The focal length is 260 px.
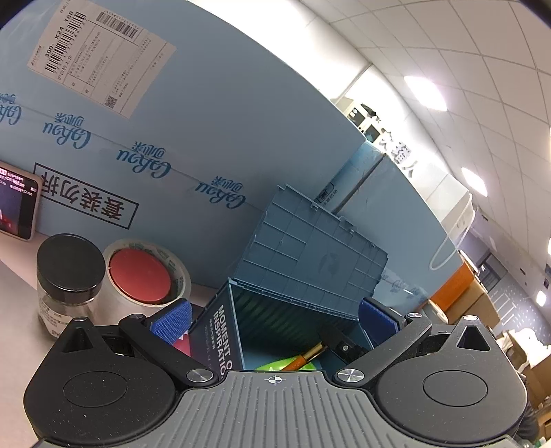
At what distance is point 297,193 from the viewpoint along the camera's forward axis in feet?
0.790

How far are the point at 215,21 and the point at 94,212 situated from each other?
0.708ft

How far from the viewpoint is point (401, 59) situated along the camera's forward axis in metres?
2.451

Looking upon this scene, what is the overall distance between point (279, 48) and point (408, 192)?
3636mm

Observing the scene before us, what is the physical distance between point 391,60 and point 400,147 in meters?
1.773

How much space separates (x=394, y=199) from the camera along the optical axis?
0.990 feet

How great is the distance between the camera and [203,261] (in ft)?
1.008

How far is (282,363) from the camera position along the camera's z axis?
0.293m

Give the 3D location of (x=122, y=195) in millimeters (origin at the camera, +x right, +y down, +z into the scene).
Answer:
(-154, -43, 221)

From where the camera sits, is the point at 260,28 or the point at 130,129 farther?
the point at 260,28

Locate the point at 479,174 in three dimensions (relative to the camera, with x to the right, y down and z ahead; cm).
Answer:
(365.2, -114.3, 344.8)

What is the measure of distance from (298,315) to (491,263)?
7027 millimetres

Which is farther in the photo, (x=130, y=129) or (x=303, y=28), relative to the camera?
(x=303, y=28)

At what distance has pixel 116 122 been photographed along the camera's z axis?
0.175 metres

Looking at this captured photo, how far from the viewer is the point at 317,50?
2980 millimetres

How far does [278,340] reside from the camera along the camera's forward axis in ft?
1.021

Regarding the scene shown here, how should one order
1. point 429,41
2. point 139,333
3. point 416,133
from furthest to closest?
point 416,133
point 429,41
point 139,333

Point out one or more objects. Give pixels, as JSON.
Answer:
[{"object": "desk", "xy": [17, 275]}]
